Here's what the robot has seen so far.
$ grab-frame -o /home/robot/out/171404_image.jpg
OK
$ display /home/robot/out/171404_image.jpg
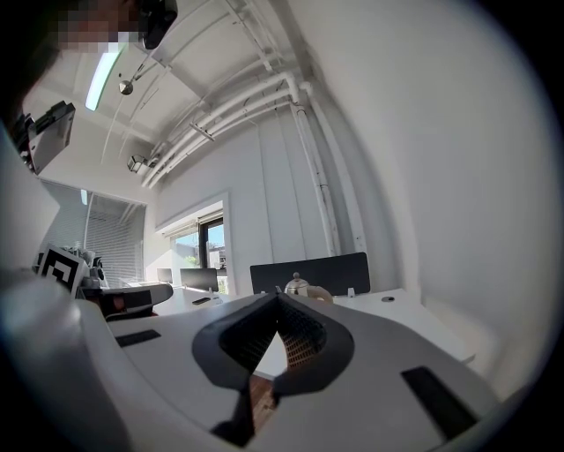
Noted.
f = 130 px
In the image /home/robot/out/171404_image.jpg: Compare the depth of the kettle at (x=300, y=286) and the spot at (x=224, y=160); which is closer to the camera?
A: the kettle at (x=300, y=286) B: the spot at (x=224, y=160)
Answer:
A
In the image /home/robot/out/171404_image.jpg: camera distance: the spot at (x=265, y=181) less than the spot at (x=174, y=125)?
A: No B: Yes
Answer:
B
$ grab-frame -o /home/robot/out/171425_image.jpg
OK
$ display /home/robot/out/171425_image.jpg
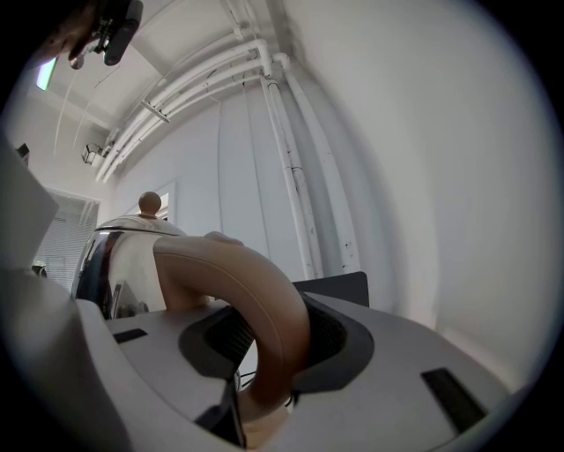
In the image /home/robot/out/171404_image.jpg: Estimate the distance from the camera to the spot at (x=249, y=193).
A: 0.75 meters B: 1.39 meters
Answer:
B
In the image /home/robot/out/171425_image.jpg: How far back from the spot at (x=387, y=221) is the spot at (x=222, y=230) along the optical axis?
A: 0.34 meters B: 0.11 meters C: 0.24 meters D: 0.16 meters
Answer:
C
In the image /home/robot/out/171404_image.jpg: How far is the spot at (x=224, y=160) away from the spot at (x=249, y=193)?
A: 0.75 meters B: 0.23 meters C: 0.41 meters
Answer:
A
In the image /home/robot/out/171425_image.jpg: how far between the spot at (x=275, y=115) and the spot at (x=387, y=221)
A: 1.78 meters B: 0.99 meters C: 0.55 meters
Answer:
B
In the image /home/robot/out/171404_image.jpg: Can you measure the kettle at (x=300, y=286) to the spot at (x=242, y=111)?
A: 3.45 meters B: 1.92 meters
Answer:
B
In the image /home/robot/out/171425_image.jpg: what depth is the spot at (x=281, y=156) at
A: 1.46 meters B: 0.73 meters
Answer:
B
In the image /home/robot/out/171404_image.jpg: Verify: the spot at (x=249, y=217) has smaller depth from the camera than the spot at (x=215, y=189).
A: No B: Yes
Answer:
B
